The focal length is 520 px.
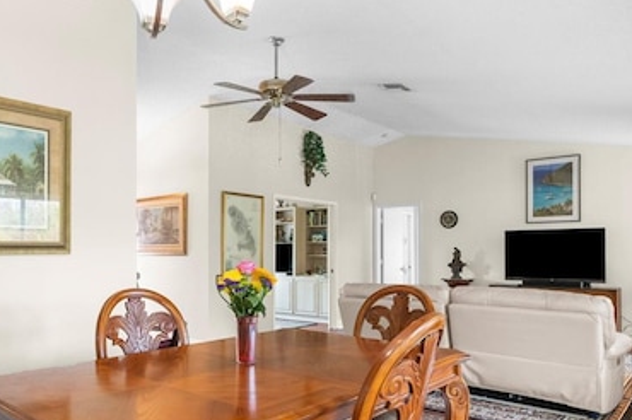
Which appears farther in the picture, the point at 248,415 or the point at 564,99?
the point at 564,99

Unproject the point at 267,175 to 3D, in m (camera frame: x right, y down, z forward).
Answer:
(-0.64, -0.43, 6.63)

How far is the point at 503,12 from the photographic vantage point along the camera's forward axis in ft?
10.6

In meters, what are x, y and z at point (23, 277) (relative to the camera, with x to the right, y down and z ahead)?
(-1.62, 0.37, 2.71)

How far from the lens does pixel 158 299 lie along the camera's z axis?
7.42ft

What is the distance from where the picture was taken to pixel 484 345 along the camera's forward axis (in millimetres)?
3955

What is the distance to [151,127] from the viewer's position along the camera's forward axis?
642cm

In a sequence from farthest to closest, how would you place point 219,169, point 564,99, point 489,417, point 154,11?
point 219,169, point 564,99, point 489,417, point 154,11

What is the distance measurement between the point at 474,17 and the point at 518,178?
445 centimetres

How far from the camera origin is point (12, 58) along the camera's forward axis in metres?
2.73

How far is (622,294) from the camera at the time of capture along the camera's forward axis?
21.9ft

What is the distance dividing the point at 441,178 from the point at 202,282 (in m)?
3.92

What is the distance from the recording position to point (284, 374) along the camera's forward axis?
5.64 feet

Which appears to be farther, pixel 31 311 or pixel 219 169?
pixel 219 169

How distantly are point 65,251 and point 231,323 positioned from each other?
3168mm

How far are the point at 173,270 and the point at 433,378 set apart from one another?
4.67 m

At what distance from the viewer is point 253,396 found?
1.45 metres

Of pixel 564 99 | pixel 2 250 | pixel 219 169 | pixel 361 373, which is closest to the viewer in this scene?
pixel 361 373

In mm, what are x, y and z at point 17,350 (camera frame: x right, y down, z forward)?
(-1636, 772, 2658)

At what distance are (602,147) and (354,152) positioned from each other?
123 inches

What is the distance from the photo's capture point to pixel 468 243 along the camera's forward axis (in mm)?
7636

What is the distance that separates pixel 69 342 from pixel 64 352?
0.21ft
